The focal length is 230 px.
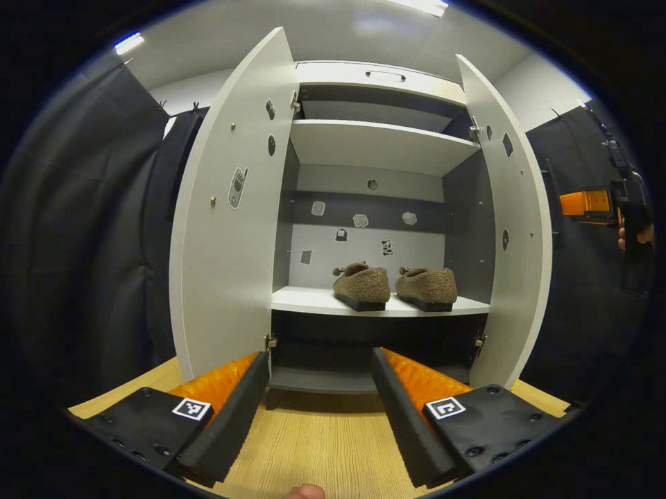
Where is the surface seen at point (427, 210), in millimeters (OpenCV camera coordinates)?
(320, -150, 691)

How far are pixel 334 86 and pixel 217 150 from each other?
0.521 m

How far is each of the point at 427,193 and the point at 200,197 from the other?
0.708 metres

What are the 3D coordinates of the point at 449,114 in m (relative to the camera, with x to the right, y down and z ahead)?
(0.375, -0.484, 0.502)

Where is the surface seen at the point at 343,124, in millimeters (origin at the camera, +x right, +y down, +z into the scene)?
(30, -341, 455)

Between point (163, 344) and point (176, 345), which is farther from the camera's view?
point (163, 344)

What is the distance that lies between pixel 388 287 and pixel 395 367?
0.262m

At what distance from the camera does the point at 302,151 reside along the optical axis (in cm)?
60.3

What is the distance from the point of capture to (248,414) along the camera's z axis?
0.081 metres

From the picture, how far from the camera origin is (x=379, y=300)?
1.193 ft

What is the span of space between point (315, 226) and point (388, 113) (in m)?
0.494

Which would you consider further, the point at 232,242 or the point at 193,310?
the point at 232,242

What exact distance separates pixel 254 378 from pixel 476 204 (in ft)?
2.042

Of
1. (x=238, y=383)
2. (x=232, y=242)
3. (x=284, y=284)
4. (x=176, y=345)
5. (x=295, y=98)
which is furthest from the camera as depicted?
(x=284, y=284)

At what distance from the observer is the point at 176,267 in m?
0.138

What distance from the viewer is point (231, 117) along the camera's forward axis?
0.574ft

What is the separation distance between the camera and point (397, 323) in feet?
2.181

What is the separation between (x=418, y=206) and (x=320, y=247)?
0.359 m

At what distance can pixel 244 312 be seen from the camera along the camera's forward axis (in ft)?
0.880

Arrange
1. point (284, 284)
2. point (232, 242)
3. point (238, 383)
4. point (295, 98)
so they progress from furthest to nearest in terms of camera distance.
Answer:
point (284, 284)
point (295, 98)
point (232, 242)
point (238, 383)

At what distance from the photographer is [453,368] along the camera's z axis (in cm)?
42.8

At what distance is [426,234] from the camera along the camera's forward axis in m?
0.693

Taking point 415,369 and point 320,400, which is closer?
point 415,369
